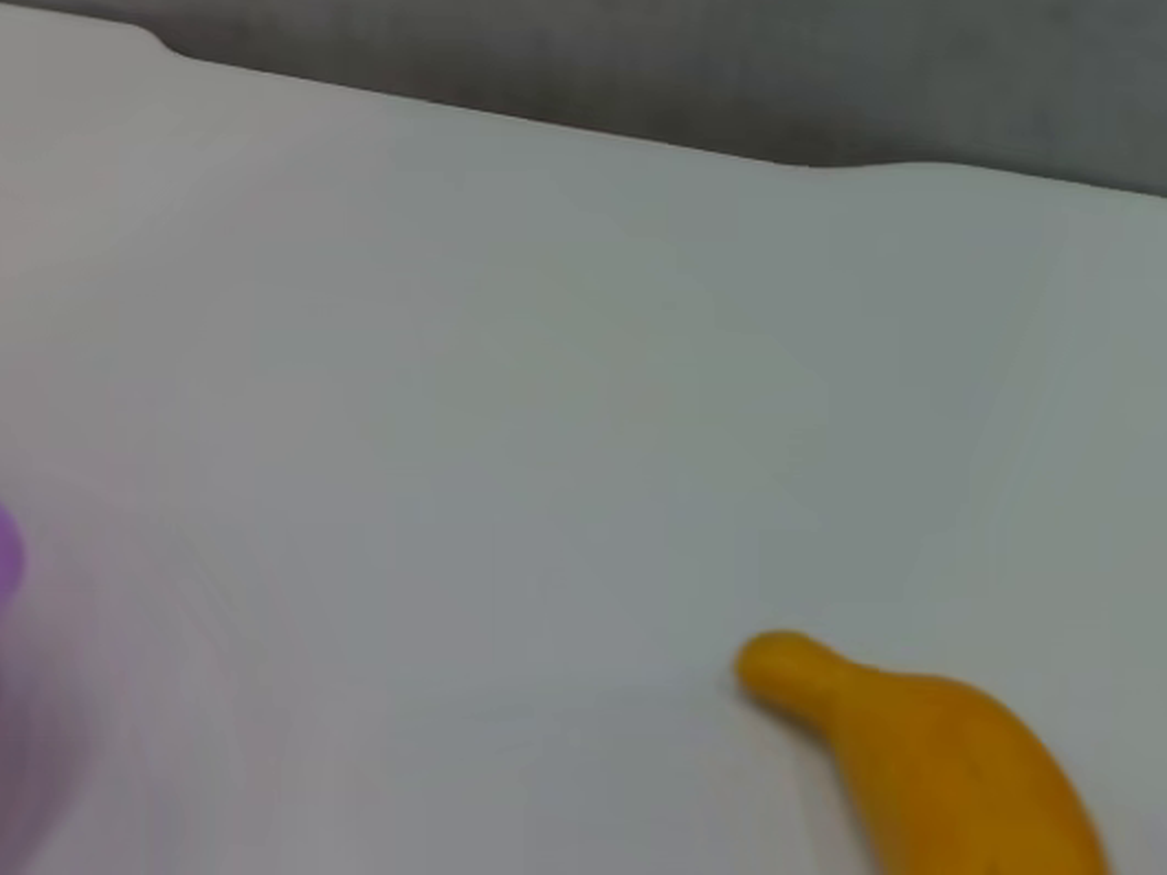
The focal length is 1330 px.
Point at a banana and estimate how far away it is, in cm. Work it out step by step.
Position in the image: (935, 755)
Edge pixels: (858, 811), (999, 702)
Size in pixels = √((999 − 858)² + (811 − 702)²) = 178 px
Physical size ≈ 3.6 cm
Depth = focal length × physical size / size in pixels = 1330 × 3.6 / 178 = 26.9 cm
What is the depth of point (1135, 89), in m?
0.50
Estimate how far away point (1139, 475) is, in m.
0.37
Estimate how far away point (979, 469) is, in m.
0.38
